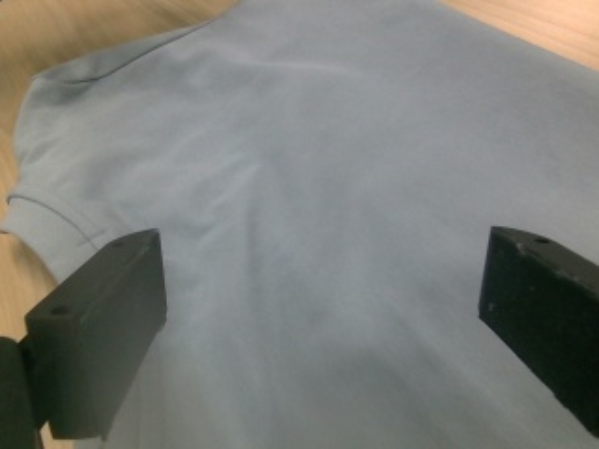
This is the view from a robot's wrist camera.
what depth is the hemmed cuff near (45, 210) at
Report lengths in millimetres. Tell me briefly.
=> The camera is 182 mm from the hemmed cuff near (45, 210).
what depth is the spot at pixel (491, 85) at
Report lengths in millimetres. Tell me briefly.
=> The camera is 212 mm from the spot at pixel (491, 85).
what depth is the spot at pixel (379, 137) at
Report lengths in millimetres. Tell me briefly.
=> The camera is 201 mm from the spot at pixel (379, 137).
